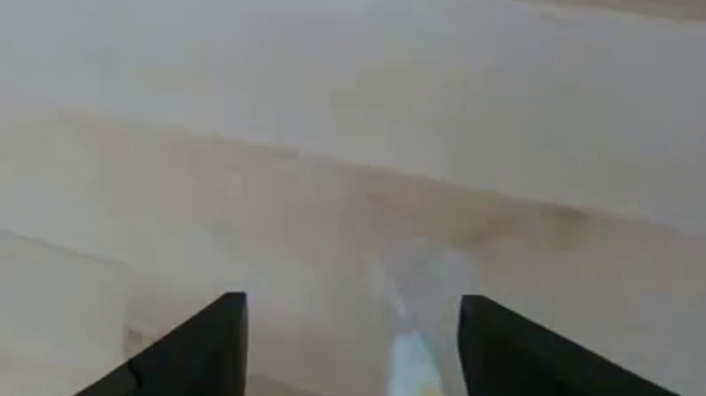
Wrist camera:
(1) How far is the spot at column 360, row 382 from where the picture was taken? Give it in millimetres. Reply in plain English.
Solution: In this image, the depth of the spot at column 360, row 382 is roughly 161 millimetres.
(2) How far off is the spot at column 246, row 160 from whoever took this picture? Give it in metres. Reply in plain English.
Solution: The spot at column 246, row 160 is at a depth of 0.15 metres.
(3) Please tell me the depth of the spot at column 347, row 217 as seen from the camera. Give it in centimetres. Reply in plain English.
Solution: Along the camera's viewing axis, the spot at column 347, row 217 is 15 centimetres out.
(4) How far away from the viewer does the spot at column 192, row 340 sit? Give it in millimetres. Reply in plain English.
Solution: The spot at column 192, row 340 lies at roughly 80 millimetres from the camera.
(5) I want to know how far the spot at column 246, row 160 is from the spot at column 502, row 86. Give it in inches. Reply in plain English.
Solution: The spot at column 502, row 86 lies at a distance from the spot at column 246, row 160 of about 3 inches.
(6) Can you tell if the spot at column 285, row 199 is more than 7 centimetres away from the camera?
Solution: Yes.
